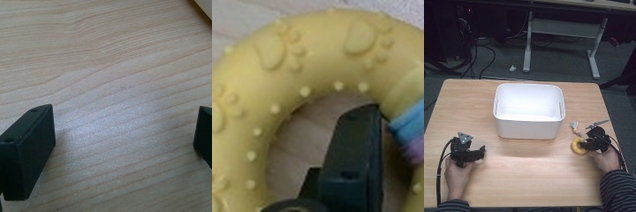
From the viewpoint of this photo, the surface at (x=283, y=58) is 9.0 cm away.
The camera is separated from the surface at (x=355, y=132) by 8.3 cm.
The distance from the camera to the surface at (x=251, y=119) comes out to 9.1 cm.
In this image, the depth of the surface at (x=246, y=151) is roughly 9.1 cm.
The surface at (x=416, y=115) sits 8.5 cm from the camera.
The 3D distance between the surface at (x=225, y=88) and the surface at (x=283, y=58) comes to 1.2 cm.
